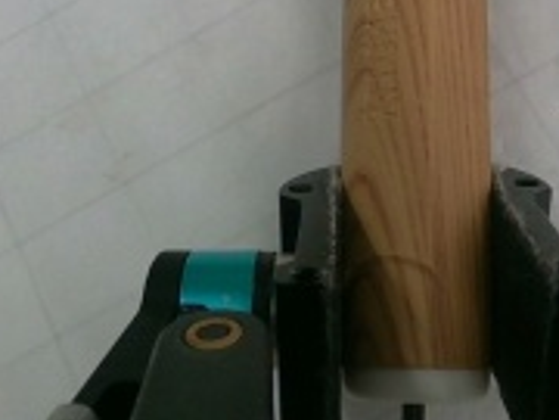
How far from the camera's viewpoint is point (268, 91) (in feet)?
0.414

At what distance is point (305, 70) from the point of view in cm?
12.5

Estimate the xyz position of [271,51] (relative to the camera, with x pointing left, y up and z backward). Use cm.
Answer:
(0.1, 3.0, -12.7)

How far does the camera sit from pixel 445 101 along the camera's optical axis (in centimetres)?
7.9

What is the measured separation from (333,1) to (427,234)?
66 millimetres

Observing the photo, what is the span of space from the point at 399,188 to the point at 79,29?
0.284ft

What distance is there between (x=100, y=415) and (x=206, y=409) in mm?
16

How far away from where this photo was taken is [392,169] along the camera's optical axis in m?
0.079

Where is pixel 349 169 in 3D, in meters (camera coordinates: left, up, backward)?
(-0.009, 0.005, -0.083)

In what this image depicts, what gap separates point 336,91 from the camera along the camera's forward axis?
0.404ft

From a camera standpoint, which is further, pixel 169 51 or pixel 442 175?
pixel 169 51

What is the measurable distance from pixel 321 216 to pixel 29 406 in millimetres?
77

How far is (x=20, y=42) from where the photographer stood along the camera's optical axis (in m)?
0.140

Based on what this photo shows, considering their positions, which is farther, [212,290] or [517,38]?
[517,38]

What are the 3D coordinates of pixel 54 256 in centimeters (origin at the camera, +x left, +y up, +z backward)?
(4.2, -0.9, -13.1)

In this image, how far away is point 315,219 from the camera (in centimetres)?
7.9

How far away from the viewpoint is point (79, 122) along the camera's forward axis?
0.134 m

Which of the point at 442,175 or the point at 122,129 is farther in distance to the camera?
the point at 122,129

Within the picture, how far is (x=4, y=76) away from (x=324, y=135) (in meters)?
0.066

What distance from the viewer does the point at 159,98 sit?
0.429 ft
